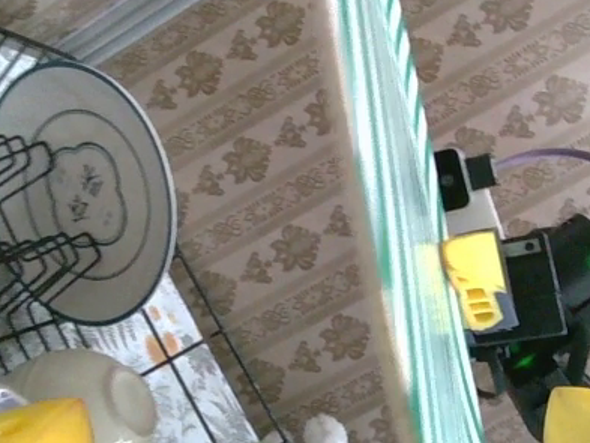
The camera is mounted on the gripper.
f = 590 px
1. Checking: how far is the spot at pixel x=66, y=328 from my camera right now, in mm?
521 mm
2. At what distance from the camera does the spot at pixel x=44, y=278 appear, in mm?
474 mm
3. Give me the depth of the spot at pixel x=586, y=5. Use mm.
745 mm
